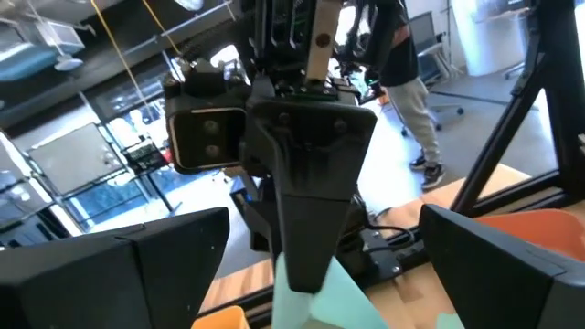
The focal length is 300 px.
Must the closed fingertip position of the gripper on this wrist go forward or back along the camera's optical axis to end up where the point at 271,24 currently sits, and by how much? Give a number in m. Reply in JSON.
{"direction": "forward", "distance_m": 0.020}

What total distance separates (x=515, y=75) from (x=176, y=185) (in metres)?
4.690

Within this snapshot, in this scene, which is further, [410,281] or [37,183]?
[37,183]

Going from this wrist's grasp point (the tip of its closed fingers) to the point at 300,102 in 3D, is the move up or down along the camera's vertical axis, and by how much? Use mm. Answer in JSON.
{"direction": "up", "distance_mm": 47}

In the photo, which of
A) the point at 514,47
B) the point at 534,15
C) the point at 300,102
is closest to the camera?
the point at 300,102

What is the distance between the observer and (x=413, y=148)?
9.461 ft

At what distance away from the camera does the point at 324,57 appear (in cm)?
12.9

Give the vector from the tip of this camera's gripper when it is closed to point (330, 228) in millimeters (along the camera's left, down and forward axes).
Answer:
(-3, 5, 6)

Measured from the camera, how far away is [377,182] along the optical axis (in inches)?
103.00

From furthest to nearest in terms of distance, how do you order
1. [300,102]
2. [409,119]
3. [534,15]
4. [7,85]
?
[7,85]
[409,119]
[534,15]
[300,102]

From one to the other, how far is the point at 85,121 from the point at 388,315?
4726 millimetres

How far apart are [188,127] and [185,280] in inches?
4.11

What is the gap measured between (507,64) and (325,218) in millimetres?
4461

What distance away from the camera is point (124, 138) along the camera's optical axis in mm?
4067

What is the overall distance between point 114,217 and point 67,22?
8.544 ft

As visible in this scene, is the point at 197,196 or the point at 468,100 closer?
the point at 468,100

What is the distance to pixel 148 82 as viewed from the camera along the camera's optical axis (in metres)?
3.974

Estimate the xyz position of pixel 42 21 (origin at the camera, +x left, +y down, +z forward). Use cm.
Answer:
(286.0, -165.1, 331.7)

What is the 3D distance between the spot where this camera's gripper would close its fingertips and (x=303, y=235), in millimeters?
10

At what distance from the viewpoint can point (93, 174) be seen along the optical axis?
4027 millimetres

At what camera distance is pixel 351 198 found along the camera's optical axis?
0.122m

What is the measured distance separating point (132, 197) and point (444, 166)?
158.06 inches

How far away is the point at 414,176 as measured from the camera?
7.949 feet

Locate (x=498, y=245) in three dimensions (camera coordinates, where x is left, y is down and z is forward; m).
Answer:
(-0.050, 0.019, 0.072)

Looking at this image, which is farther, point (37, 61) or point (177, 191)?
point (177, 191)

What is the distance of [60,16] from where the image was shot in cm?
359.1

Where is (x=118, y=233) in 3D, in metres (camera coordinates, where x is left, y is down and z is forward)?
(0.038, 0.014, 0.063)
